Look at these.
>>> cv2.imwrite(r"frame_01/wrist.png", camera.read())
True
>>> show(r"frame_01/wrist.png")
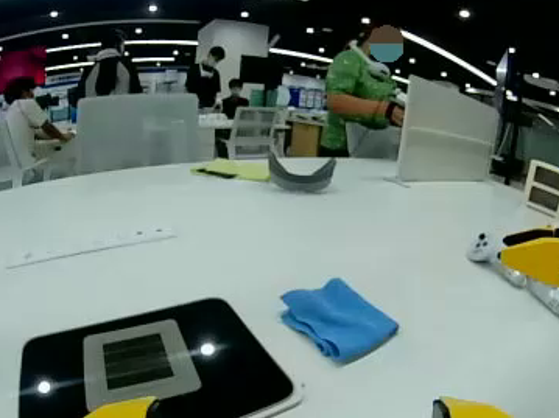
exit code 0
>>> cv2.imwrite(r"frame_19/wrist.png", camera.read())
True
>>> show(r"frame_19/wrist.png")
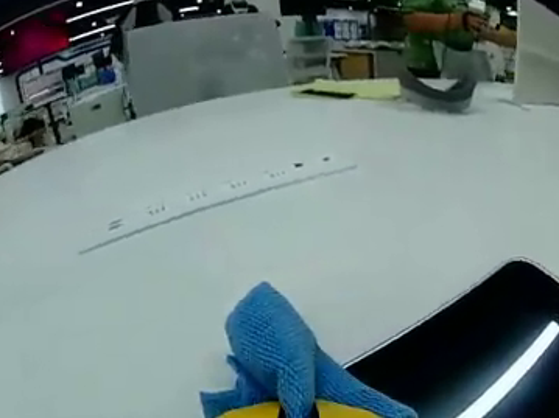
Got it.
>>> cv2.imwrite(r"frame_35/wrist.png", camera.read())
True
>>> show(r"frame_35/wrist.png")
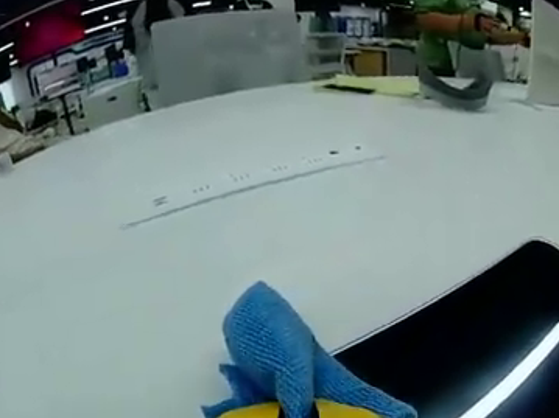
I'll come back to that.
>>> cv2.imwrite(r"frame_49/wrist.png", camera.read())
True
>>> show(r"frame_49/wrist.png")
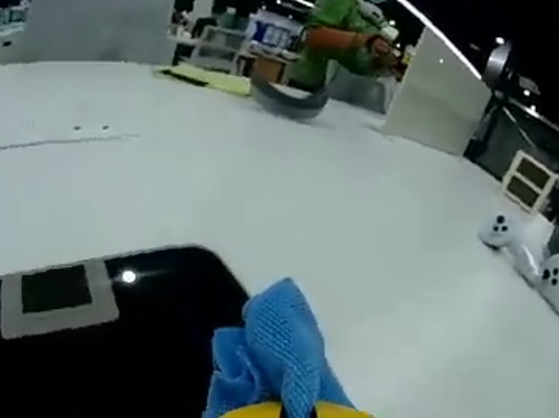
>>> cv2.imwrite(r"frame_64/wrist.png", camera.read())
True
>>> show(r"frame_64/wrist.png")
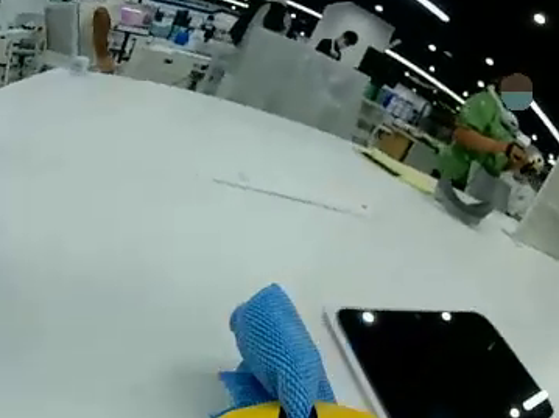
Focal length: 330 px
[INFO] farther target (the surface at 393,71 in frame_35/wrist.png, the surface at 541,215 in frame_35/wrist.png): The surface at 393,71 in frame_35/wrist.png
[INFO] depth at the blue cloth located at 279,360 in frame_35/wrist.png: 10.8 centimetres
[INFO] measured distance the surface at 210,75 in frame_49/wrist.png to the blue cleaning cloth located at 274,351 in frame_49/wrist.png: 83.0 centimetres
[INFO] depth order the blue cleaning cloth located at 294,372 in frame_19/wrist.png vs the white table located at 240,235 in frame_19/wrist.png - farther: The white table
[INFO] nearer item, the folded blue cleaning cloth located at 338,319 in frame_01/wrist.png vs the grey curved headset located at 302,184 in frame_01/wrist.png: The folded blue cleaning cloth
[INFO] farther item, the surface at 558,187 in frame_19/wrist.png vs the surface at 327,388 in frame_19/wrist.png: The surface at 558,187 in frame_19/wrist.png
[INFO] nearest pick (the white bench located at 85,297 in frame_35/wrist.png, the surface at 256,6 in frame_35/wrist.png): The white bench located at 85,297 in frame_35/wrist.png
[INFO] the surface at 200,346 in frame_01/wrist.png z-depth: 25.5 centimetres
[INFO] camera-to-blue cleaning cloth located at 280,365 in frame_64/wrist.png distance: 10.7 centimetres
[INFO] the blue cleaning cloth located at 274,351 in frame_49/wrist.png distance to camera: 11.1 centimetres
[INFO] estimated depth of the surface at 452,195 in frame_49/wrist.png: 59.9 centimetres
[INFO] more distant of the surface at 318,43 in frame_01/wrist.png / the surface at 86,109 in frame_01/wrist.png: The surface at 318,43 in frame_01/wrist.png
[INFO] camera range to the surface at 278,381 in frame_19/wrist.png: 10.4 centimetres
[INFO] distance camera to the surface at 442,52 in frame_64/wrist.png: 510.8 centimetres
